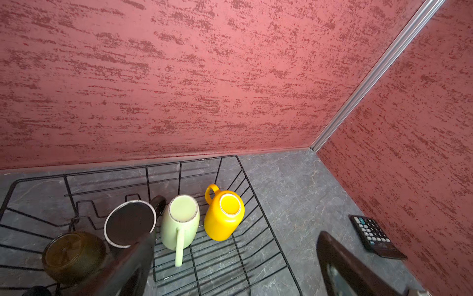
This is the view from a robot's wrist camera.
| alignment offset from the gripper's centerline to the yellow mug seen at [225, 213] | 0.02 metres to the left; 0.19 metres down |
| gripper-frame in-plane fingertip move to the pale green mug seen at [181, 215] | 0.10 metres to the left; 0.17 metres down |
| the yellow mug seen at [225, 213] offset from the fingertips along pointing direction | 0.20 metres |
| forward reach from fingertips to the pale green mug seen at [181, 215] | 0.17 metres |
